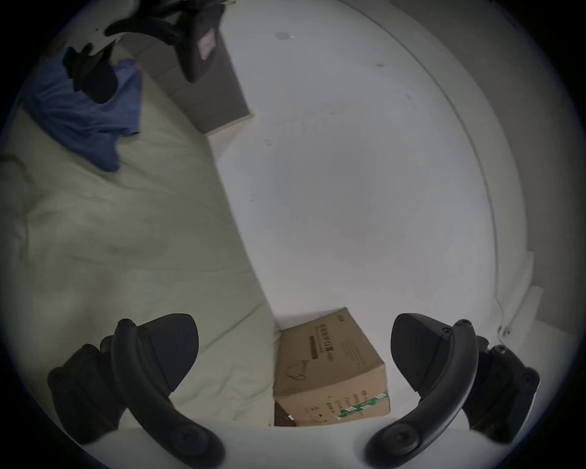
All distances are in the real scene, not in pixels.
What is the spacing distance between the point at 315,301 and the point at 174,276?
3.067ft

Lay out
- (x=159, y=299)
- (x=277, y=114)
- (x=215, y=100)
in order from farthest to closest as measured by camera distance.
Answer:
(x=277, y=114) > (x=215, y=100) > (x=159, y=299)

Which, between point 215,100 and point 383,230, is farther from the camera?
point 383,230

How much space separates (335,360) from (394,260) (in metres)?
0.79

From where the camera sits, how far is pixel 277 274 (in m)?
1.10

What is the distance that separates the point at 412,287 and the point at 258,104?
1.82m

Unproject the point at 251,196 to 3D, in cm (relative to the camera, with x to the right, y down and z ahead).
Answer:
(-26.8, -24.9, 108.3)

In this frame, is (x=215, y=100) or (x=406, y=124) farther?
(x=406, y=124)

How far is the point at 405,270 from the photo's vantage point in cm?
109.1

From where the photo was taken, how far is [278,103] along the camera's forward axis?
1066mm

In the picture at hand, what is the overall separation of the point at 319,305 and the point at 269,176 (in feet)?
3.01

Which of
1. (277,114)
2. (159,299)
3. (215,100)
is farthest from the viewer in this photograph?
(277,114)

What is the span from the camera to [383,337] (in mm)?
1079

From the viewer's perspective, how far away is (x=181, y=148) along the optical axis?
0.58 meters

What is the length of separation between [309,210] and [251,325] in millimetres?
744

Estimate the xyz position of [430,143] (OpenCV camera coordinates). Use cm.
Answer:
(122.7, -81.2, 108.9)

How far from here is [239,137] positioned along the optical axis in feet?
3.50

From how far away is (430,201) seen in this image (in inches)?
42.91

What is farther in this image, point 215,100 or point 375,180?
point 375,180

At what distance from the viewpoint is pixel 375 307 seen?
1095mm

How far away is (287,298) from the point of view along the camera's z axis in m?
1.10

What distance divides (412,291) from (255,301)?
1.14 m

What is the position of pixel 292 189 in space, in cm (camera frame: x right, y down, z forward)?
(-0.4, -28.8, 108.7)
